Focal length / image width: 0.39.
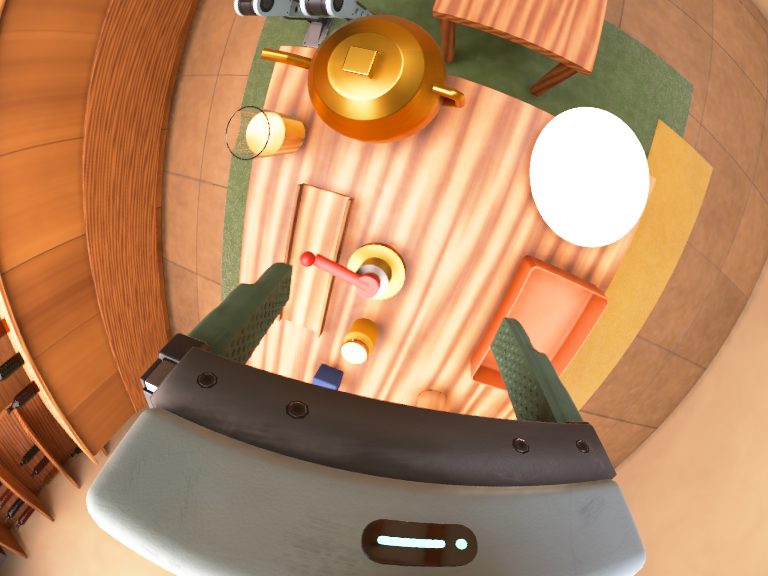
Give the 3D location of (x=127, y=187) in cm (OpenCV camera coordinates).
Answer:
(-126.7, -49.7, 105.8)

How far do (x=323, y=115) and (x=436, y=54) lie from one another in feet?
0.481

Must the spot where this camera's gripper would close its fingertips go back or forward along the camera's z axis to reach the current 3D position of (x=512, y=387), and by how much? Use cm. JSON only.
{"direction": "back", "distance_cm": 3.0}

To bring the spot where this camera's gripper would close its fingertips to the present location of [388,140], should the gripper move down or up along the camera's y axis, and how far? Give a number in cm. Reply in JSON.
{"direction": "up", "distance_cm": 18.4}

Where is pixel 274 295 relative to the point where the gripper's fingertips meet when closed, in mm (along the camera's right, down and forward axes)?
(-53, -7, -29)

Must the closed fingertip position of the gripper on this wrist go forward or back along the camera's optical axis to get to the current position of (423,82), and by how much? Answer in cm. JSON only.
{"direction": "forward", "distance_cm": 10.8}

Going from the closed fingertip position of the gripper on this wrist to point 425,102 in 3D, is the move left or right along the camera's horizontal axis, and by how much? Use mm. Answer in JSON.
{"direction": "right", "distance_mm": 37}

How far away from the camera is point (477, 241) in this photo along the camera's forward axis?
1.426ft

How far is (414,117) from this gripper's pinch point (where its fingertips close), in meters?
0.241

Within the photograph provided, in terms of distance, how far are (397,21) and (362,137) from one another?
146mm

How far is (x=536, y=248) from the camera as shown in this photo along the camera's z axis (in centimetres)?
41.9

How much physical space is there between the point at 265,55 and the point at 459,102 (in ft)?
0.783

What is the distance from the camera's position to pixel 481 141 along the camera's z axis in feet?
1.225

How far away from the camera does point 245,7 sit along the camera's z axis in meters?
0.516

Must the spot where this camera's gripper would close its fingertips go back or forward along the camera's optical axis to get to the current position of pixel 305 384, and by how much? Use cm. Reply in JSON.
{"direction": "back", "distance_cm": 9.0}

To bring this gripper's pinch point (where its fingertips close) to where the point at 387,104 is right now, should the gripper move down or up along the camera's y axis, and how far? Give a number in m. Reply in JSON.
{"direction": "up", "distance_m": 0.198}

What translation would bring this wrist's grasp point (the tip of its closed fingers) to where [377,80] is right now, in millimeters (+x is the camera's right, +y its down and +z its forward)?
(-13, -219, 103)

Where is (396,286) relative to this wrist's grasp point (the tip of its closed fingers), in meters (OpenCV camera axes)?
(0.013, -0.013, 0.321)

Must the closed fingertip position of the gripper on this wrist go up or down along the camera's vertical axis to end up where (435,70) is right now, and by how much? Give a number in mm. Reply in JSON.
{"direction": "up", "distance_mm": 242}

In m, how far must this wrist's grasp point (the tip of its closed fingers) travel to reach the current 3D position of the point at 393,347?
0.404
